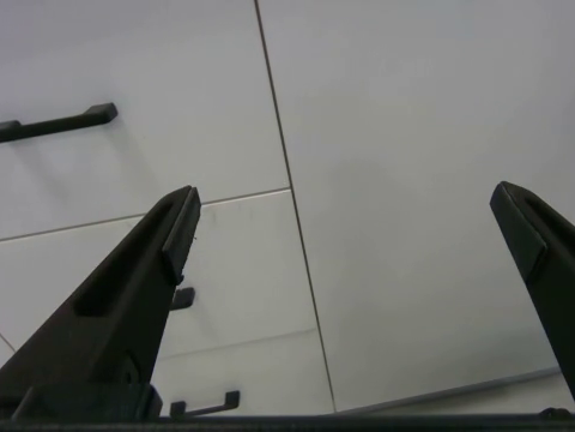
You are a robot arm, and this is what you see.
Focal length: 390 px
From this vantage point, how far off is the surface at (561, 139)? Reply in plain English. Around 0.398 m.
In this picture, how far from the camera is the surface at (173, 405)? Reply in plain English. The surface at (173, 405) sits about 0.591 m away.
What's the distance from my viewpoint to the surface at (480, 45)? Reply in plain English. Estimated at 0.341 m.
